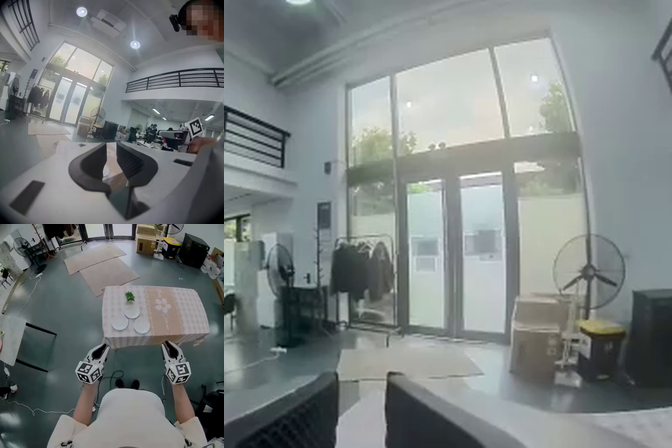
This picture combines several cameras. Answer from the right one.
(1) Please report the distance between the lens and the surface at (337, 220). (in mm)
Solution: 3722 millimeters
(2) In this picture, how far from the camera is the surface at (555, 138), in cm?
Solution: 353.5 centimeters
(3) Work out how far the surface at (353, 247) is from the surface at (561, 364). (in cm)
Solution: 291.7 centimeters
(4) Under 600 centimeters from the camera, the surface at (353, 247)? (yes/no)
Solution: yes
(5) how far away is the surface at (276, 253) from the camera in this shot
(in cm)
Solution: 324.9 centimeters
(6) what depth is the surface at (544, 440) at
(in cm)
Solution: 62.3 centimeters
